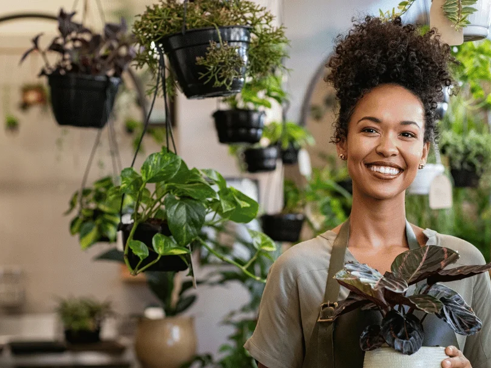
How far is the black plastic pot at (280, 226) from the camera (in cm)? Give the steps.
Endpoints: (261, 218), (304, 218)
Real size ≈ 15.8 cm
Apparent size = 304 - 261 = 43 px
Focal length ≈ 870 px
Distance from the camera = focal length · real size / apparent size = 870 · 15.8 / 43 = 319.7 cm
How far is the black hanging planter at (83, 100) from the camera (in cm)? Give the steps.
Endpoints: (48, 80), (120, 80)
Real size ≈ 21.3 cm
Apparent size = 120 - 48 = 72 px
Distance from the camera = focal length · real size / apparent size = 870 · 21.3 / 72 = 257.4 cm
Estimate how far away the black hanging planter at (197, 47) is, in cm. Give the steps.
Endpoints: (160, 41), (249, 41)
Real size ≈ 20.3 cm
Apparent size = 249 - 160 = 89 px
Distance from the camera = focal length · real size / apparent size = 870 · 20.3 / 89 = 198.4 cm
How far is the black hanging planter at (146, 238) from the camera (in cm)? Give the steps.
Endpoints: (120, 224), (187, 268)
Real size ≈ 19.1 cm
Apparent size = √((187 - 120)² + (268 - 224)²) = 80 px
Distance from the camera = focal length · real size / apparent size = 870 · 19.1 / 80 = 207.7 cm
